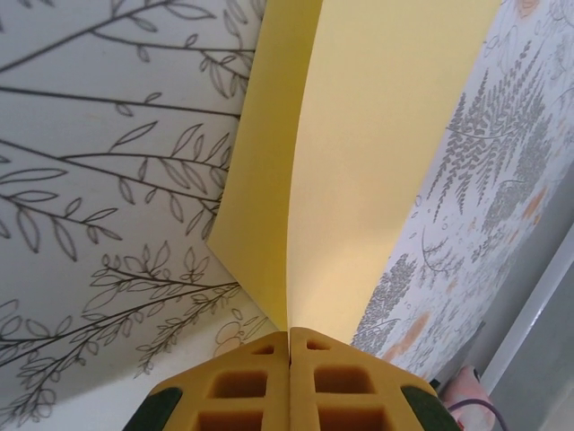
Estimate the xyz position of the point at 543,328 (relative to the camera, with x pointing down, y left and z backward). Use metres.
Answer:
(0.201, -0.465, -0.625)

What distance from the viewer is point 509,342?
64.6 centimetres

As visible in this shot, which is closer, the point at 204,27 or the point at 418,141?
the point at 204,27

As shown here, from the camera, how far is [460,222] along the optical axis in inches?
8.98

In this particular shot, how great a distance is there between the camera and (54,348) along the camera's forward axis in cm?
6.8

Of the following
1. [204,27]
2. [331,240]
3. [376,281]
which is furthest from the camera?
[376,281]

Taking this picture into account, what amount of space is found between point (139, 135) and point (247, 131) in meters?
0.022

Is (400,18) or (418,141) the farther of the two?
(418,141)

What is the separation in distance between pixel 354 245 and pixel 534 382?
753mm

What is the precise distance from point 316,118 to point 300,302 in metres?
0.053

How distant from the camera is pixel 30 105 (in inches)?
1.94

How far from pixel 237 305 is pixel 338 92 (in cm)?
6.4

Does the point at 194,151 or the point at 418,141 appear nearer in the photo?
the point at 194,151

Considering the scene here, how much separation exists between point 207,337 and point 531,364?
30.21 inches

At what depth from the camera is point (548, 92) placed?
23.9 centimetres

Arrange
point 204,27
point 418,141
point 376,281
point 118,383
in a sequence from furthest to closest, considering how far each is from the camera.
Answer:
point 376,281
point 418,141
point 118,383
point 204,27

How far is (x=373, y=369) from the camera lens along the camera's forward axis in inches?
2.70

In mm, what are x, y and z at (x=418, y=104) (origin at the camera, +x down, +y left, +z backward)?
(-37, -45, -116)

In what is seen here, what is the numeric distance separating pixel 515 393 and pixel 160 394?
2.718 feet

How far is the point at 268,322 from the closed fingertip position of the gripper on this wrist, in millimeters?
27

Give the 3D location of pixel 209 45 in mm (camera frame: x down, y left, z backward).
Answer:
(-31, 13, -63)

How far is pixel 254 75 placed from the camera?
0.233 feet

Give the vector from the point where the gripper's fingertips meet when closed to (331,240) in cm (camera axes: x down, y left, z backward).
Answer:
(-2.8, -1.2, -1.1)

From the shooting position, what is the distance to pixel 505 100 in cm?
18.5

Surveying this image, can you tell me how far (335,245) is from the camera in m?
0.109

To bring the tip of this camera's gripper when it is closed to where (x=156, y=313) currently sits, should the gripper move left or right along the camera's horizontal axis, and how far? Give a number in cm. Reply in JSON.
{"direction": "left", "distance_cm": 3.2}

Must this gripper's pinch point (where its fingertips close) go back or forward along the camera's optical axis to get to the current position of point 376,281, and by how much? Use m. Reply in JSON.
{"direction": "forward", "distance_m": 0.062}
